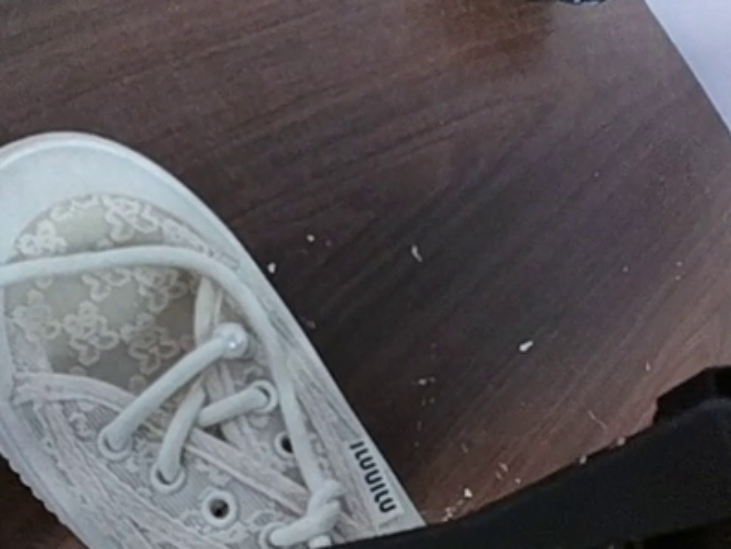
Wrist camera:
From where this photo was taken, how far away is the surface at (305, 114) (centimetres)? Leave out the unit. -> 26.2
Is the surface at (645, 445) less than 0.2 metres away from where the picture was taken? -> Yes.
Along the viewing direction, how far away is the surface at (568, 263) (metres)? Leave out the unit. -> 0.312
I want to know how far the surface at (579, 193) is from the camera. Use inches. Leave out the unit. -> 13.2
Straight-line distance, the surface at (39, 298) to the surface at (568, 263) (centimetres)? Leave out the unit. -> 25.4
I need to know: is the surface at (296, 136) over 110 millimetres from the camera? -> Yes.
